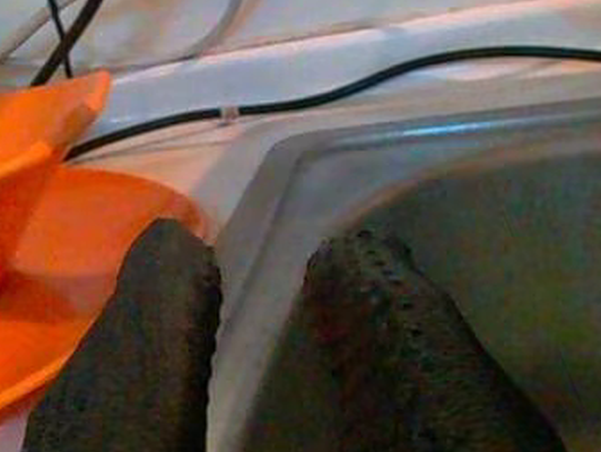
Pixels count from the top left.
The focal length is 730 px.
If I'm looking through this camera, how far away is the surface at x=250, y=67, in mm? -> The estimated depth of the surface at x=250, y=67 from the camera is 415 mm.
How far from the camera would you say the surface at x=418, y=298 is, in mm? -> The camera is separated from the surface at x=418, y=298 by 82 mm.
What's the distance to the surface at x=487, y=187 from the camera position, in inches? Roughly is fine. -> The range from the camera to the surface at x=487, y=187 is 12 in.
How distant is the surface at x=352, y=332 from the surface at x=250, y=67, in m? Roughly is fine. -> A straight line from the surface at x=250, y=67 to the surface at x=352, y=332 would be 0.35 m long.
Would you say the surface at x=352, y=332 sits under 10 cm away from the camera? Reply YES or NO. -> YES
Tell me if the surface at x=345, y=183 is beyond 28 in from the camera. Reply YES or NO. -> NO
